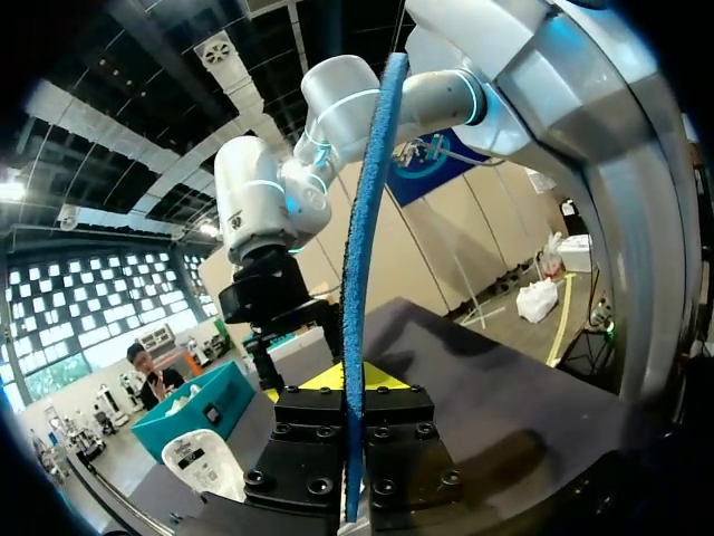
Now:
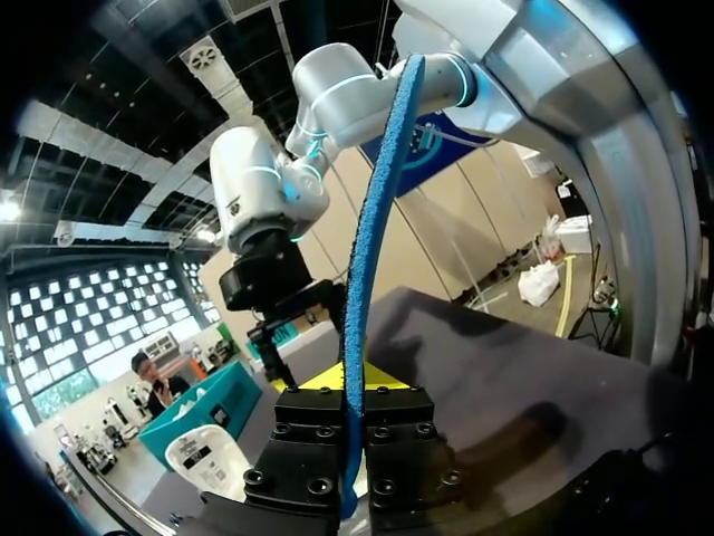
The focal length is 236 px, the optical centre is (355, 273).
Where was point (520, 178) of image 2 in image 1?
[525, 193]
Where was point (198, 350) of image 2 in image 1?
[193, 343]
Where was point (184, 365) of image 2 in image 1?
[179, 358]
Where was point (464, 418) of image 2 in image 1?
[448, 436]
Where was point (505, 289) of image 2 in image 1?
[504, 304]
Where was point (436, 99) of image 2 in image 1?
[444, 117]
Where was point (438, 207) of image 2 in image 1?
[442, 217]
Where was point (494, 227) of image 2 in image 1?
[496, 241]
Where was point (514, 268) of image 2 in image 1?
[514, 283]
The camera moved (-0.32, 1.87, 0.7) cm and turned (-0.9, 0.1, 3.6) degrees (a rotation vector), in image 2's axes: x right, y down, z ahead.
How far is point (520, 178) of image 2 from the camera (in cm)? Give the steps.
Same point in image 1: (525, 193)
Lens distortion: too large to triangulate
Estimated depth ≈ 199.6 cm
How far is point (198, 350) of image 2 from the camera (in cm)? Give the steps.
Same point in image 1: (193, 343)
Lens distortion: too large to triangulate
Estimated depth ≈ 511.0 cm
